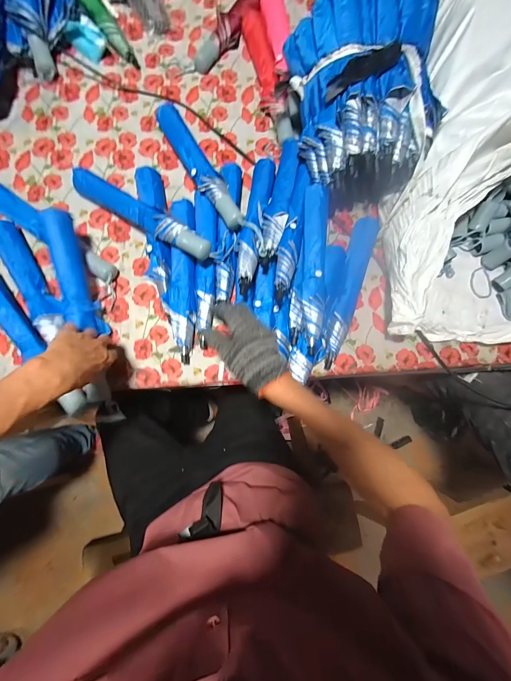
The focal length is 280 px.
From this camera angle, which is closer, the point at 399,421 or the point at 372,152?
the point at 372,152

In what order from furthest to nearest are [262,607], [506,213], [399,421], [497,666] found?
[399,421] → [506,213] → [262,607] → [497,666]

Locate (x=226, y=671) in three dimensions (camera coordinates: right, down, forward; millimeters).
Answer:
(-19, 224, 190)

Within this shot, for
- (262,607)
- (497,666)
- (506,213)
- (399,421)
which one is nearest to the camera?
(497,666)

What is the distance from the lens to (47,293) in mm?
572

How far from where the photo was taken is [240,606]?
0.871 ft

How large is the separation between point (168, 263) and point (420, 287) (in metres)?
0.499

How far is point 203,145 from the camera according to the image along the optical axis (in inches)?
26.23

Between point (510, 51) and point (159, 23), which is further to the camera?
point (159, 23)

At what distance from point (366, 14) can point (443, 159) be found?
299mm

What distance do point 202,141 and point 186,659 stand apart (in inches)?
33.33

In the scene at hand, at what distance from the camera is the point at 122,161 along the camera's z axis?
0.647m

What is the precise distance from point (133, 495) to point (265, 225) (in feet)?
1.938

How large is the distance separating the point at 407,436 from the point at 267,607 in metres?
1.251

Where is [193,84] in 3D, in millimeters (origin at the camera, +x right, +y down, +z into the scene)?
(-153, -631, 692)

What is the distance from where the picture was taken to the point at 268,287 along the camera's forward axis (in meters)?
0.575

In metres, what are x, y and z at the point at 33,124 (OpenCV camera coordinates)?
(-0.519, -0.504, 0.657)

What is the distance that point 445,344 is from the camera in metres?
0.606

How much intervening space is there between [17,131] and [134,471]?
81.6 centimetres

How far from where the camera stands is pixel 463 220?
0.634 meters

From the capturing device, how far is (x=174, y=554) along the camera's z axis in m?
0.360

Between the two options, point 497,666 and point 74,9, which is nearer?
point 497,666

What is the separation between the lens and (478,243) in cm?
62.9
